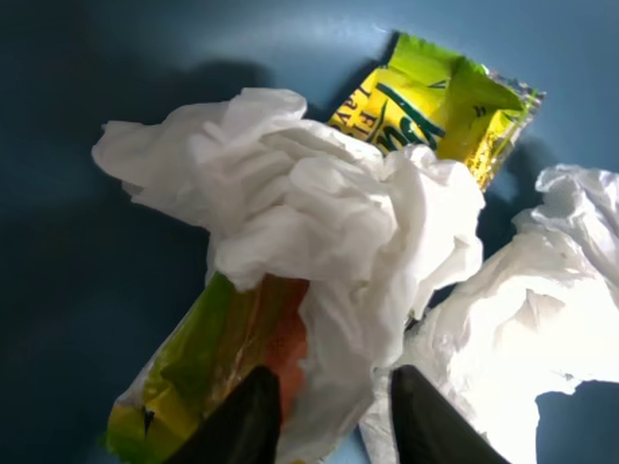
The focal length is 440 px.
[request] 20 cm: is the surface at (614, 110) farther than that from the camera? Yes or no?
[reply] No.
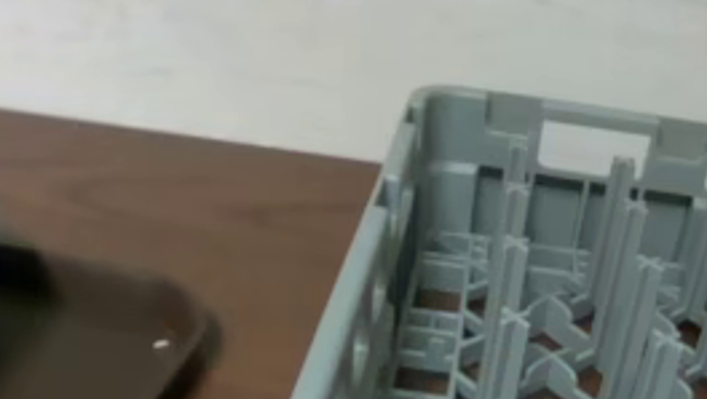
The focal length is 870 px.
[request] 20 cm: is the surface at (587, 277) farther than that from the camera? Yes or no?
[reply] Yes.
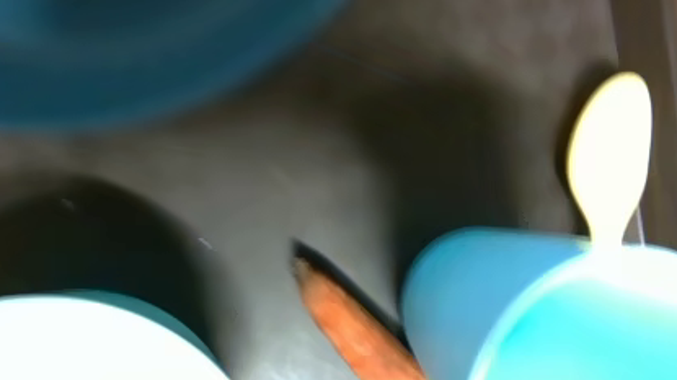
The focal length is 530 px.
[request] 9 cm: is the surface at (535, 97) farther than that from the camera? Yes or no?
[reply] Yes.
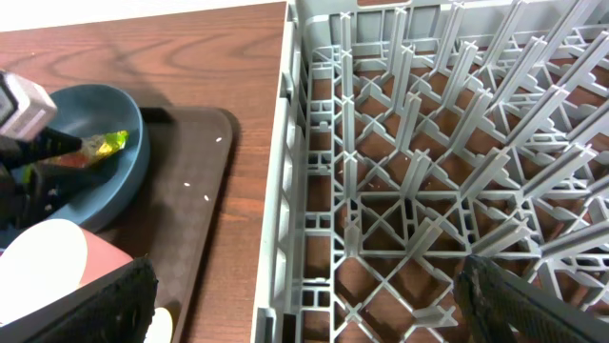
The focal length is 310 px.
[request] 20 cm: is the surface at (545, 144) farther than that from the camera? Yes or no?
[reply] Yes.
